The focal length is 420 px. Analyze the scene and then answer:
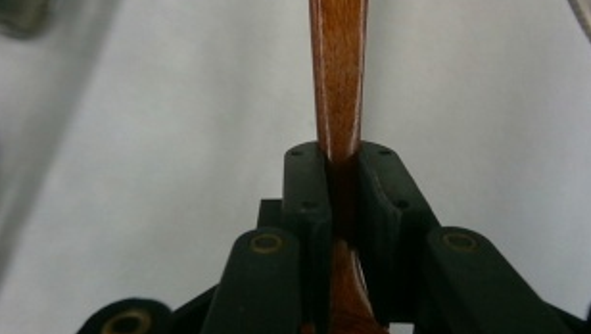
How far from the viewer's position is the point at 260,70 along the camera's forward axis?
0.497 feet

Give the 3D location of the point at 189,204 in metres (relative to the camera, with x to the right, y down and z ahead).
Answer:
(-0.038, 0.013, 0.151)

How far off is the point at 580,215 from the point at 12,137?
209mm

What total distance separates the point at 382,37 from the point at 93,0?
10.8 centimetres

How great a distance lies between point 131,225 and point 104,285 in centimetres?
2.3

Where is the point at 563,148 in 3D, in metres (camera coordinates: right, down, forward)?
(0.099, -0.007, 0.151)

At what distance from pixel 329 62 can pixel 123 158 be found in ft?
0.322

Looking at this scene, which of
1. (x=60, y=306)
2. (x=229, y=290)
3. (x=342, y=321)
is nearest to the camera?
(x=229, y=290)

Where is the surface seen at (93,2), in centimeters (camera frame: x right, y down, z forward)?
(-7.5, -6.0, 15.1)

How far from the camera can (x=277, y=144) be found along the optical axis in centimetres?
15.1

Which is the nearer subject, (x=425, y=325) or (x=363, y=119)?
(x=425, y=325)

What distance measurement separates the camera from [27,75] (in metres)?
0.151

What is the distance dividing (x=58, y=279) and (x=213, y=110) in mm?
82

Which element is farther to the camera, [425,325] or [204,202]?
[204,202]

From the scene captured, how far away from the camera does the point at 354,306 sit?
0.089 m

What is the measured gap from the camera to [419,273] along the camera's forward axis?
0.072 metres

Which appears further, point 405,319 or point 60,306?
point 60,306

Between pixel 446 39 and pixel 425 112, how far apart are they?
0.029m

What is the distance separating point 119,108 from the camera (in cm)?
15.1

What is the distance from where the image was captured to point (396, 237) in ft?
0.231

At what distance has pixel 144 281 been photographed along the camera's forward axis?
15.1 centimetres

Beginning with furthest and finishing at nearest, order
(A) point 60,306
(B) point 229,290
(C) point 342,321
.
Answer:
(A) point 60,306 → (C) point 342,321 → (B) point 229,290

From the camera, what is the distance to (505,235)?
151mm
